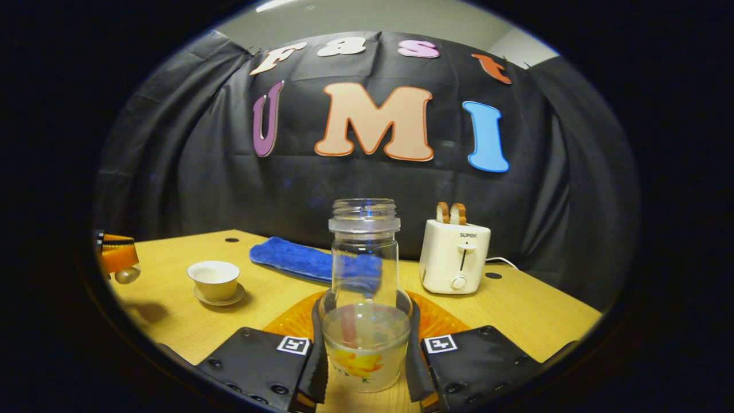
| closest to lens, pixel (309,281) or pixel (386,145) | pixel (309,281) |
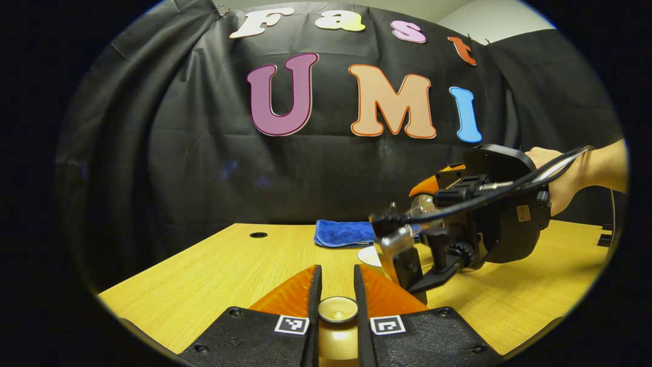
| closest to lens, pixel (404,88) or pixel (267,245) | pixel (267,245) |
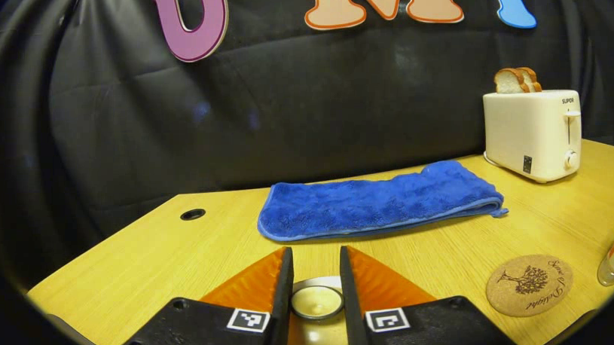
| closest to lens, pixel (451,225) or pixel (163,163) | pixel (451,225) |
